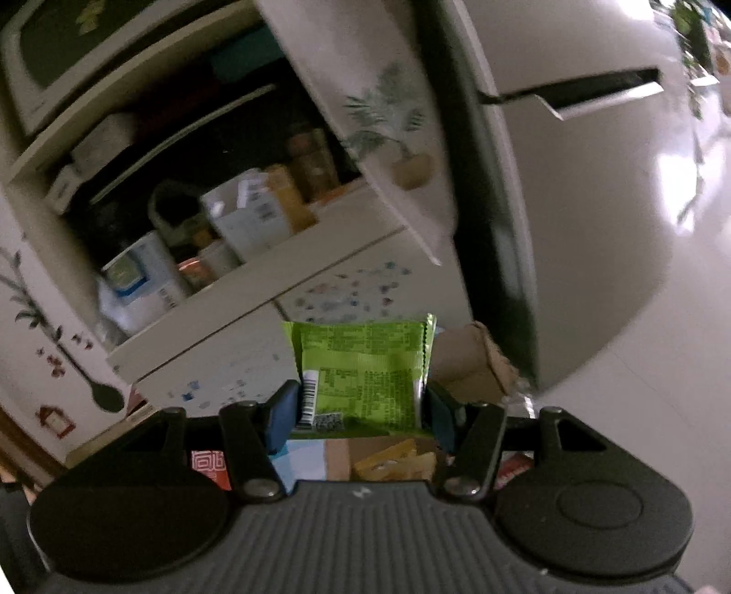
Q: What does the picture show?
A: A two-fingered gripper holds a green packet in front of a white cabinet with cluttered shelves, beside a large silvery appliance that looks like a fridge.
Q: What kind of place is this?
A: Indoors, in what looks like a home kitchen
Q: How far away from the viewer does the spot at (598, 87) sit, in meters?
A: 0.339
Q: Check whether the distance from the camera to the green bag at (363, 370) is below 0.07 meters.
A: no
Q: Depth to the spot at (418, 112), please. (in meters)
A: 0.370
